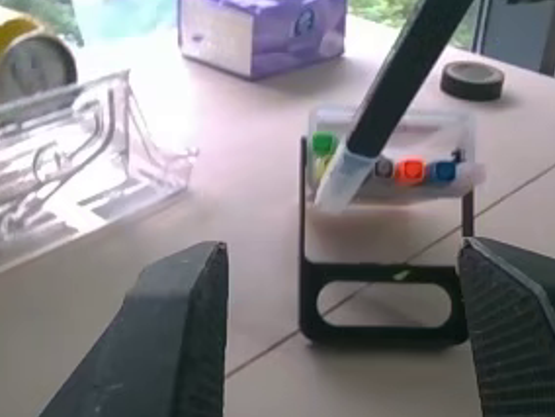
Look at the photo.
- Say the depth of the spot at pixel (423, 8). [m] A rough figure will do.
- 0.20 m.
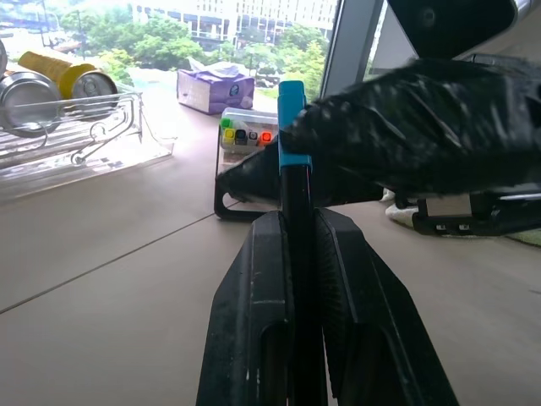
- Say the depth of the spot at pixel (31, 93). [m] A rough figure will do.
- 0.28 m.
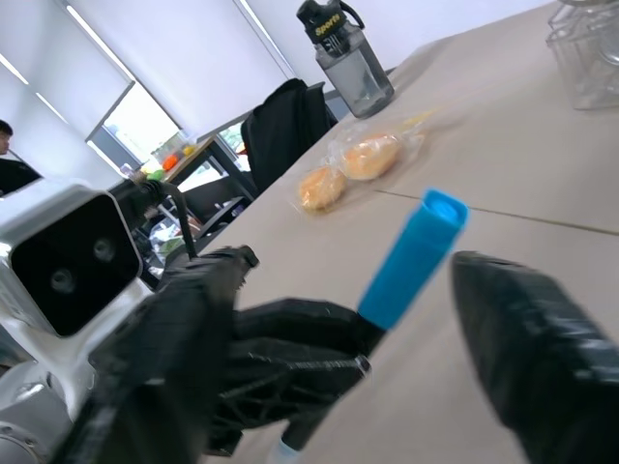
- Say the depth of the spot at pixel (62, 302). [m] A rough figure will do.
- 0.12 m.
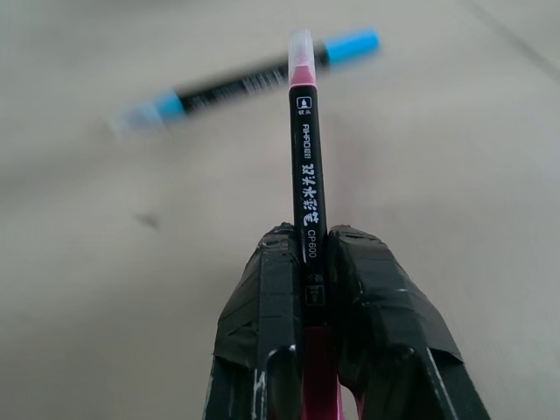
- Say the depth of the spot at pixel (451, 271). [m] A rough figure will do.
- 0.11 m.
